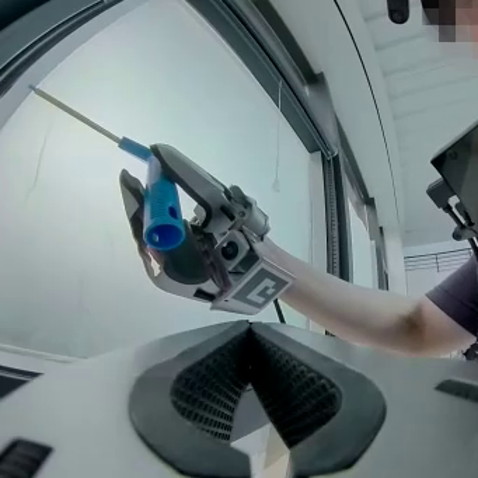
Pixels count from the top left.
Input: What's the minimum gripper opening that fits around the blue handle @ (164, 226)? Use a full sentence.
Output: The real-world width of the blue handle @ (164, 226) is close to 2.9 centimetres.
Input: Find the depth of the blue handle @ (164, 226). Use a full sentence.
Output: Measured from the camera, the blue handle @ (164, 226) is 15.7 centimetres away.
